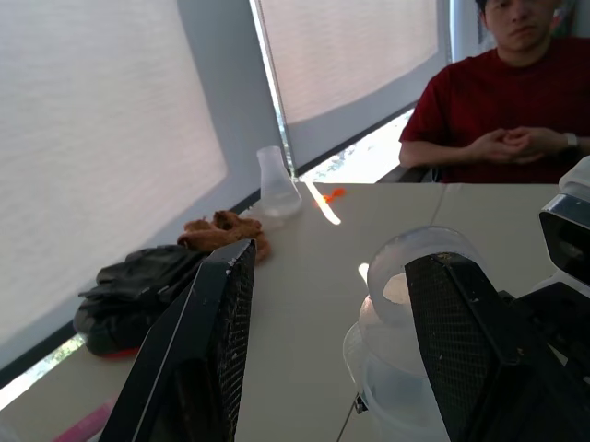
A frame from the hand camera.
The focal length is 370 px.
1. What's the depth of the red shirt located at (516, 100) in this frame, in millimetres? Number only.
986
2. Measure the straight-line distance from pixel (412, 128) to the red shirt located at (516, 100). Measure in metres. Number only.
0.295
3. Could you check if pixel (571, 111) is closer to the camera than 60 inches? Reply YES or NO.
YES
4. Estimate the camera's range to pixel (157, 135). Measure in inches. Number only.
32.1
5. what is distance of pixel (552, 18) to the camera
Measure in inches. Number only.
37.0
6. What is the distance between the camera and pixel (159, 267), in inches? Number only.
20.4
